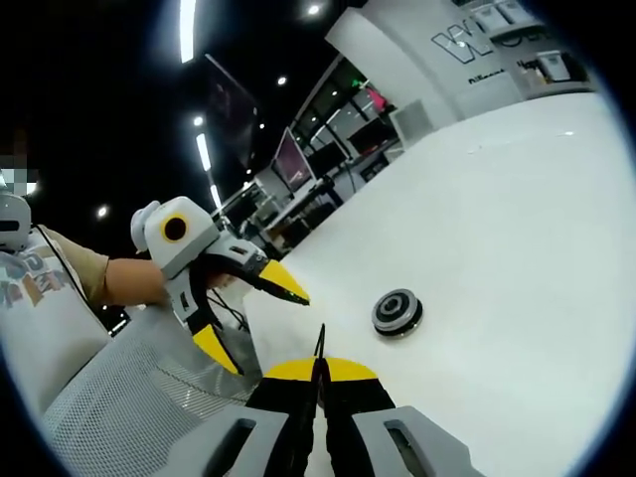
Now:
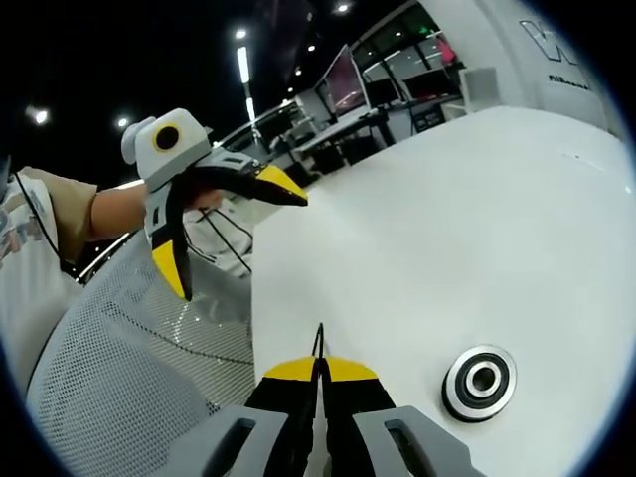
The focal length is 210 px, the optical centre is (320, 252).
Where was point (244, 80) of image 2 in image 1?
[206, 168]
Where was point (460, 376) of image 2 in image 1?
[380, 308]
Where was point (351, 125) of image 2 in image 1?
[305, 198]
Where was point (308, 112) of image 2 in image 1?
[269, 191]
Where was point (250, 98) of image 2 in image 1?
[214, 185]
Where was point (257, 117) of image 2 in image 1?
[223, 204]
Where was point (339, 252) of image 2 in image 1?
[308, 289]
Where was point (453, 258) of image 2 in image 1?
[378, 263]
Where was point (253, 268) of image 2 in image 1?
[250, 321]
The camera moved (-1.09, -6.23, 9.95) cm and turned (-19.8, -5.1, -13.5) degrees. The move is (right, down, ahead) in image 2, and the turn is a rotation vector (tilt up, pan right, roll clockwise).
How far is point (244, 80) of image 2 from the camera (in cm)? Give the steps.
Match in image 1: (206, 168)
Lens distortion: too large to triangulate
Depth ≈ 234.9 cm
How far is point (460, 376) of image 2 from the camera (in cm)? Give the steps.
Match in image 1: (380, 308)
Lens distortion: too large to triangulate
Depth ≈ 7.6 cm
